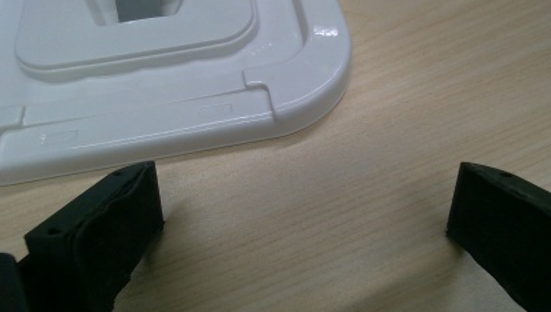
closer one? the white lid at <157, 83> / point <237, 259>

point <237, 259>

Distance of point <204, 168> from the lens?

approx. 109mm

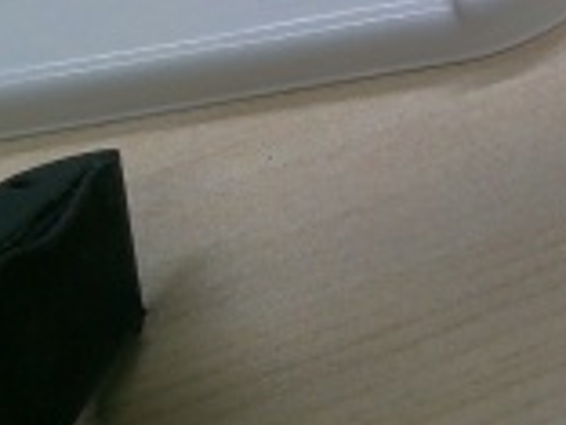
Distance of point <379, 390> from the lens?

approx. 98mm

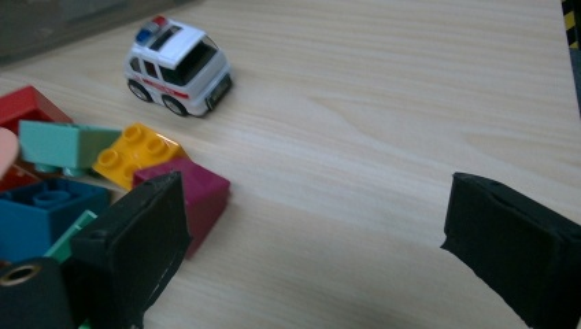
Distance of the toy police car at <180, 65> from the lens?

approx. 156mm

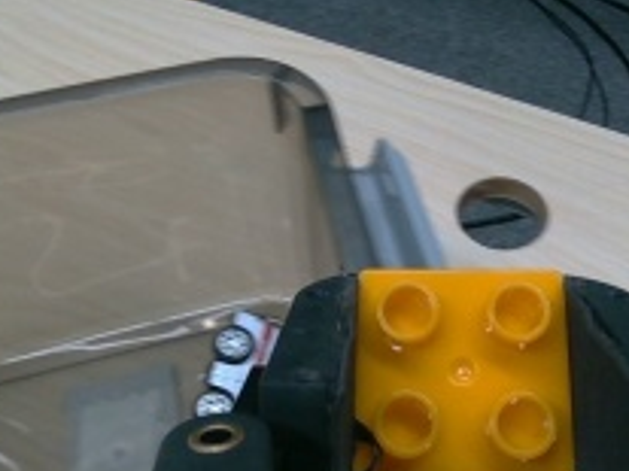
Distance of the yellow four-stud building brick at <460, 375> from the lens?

approx. 95mm

